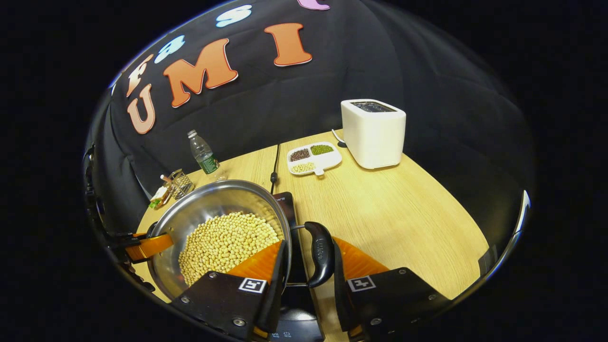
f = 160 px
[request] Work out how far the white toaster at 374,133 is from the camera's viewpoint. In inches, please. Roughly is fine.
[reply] Approx. 11 in.
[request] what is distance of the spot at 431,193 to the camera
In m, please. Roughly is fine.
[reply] Approx. 0.24 m.
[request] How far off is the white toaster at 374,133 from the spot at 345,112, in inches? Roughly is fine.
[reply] Approx. 6 in.
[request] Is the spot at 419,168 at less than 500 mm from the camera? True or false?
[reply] True.
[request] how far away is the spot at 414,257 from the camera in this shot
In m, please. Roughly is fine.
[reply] Approx. 0.16 m.
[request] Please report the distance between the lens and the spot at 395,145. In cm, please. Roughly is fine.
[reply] Approx. 29 cm.
